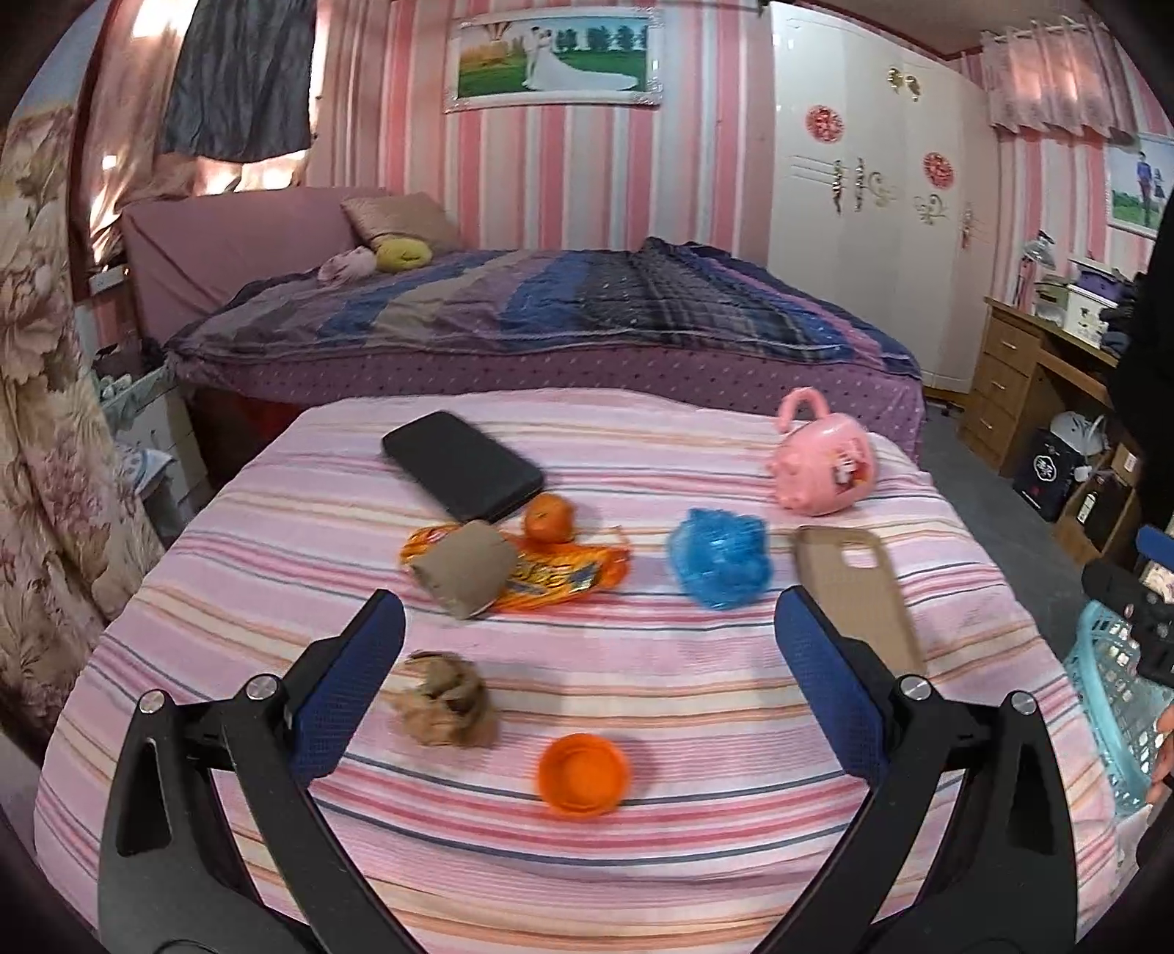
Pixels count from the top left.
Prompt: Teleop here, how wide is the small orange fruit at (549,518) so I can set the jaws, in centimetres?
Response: It's about 3.7 centimetres across.

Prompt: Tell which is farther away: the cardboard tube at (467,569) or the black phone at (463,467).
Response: The more distant is the black phone.

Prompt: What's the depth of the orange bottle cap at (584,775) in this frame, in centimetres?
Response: 16.5 centimetres, roughly.

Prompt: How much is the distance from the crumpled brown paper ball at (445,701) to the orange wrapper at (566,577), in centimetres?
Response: Approximately 12.7 centimetres.

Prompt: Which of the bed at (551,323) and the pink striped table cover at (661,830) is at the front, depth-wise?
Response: It looks like the pink striped table cover is nearer.

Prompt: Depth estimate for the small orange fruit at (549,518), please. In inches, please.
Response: Depth: 12.0 inches.

